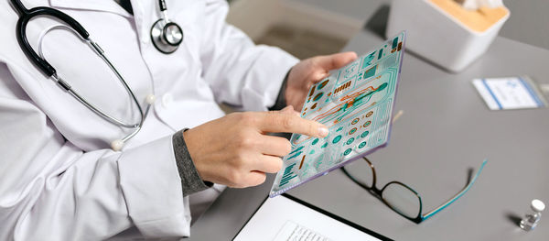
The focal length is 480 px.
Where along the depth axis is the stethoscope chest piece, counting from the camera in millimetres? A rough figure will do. 672
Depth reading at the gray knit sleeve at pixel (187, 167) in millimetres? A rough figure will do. 569
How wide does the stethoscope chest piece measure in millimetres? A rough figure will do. 44
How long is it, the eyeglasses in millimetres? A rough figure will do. 154
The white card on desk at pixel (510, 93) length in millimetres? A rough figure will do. 116
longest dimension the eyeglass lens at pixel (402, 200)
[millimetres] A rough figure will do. 55
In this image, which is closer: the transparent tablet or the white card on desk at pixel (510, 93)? transparent tablet
